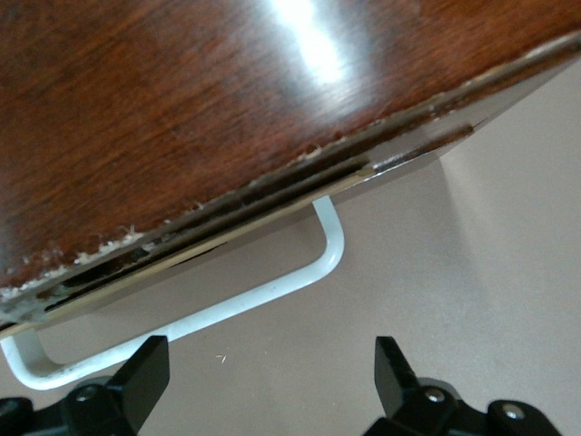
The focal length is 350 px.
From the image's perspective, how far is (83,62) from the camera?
0.10 metres

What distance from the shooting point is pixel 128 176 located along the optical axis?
0.09m

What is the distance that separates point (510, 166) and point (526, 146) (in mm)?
19

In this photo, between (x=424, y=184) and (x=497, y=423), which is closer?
(x=497, y=423)

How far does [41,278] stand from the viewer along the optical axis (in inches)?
3.83

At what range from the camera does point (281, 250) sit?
300 millimetres

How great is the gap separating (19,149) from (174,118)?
4.8cm

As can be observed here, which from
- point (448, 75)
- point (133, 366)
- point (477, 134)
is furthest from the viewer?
point (477, 134)

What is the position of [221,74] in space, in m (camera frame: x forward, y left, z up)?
(0.089, 0.018, 0.038)

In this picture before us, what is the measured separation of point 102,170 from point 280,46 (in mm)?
58

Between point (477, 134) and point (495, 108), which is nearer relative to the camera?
point (495, 108)

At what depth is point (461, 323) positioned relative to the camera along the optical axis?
0.914 ft

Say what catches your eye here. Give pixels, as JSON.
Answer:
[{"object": "white loop handle", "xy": [272, 292]}]

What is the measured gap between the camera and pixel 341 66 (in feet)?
0.28

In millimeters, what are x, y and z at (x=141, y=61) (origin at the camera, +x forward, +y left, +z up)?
(94, 41, 43)

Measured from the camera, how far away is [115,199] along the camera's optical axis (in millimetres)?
94

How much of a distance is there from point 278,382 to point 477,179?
0.769 ft

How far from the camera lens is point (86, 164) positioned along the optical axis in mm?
96
